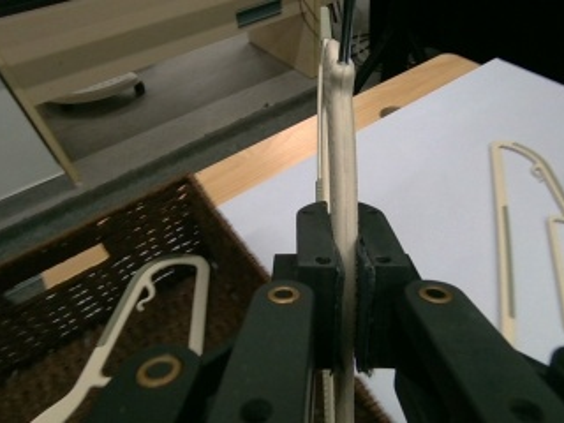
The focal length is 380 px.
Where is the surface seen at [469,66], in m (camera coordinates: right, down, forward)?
(0.351, -0.272, 0.697)

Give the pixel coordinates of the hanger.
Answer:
(339, 166)

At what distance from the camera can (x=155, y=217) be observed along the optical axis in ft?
1.15

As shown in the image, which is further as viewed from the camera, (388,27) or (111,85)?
(111,85)

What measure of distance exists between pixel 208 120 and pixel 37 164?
65.4 cm

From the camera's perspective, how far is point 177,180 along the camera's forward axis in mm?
338

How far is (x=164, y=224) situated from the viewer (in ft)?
1.18

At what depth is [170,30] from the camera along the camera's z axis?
4.419 ft

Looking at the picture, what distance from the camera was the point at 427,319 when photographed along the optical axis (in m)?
0.06

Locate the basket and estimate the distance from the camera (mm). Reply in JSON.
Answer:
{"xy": [2, 344], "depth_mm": 328}

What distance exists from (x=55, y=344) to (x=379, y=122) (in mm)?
490

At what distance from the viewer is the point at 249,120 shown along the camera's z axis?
64.05 inches

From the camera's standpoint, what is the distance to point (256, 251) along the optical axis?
16.81 inches

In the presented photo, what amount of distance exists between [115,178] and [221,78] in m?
0.77

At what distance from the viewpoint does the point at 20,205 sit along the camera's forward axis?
4.428 feet

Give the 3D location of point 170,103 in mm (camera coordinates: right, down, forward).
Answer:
(-511, -498, 1764)

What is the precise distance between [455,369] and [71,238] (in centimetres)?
31.8

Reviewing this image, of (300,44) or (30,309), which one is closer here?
(30,309)

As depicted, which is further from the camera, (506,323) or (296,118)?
(296,118)
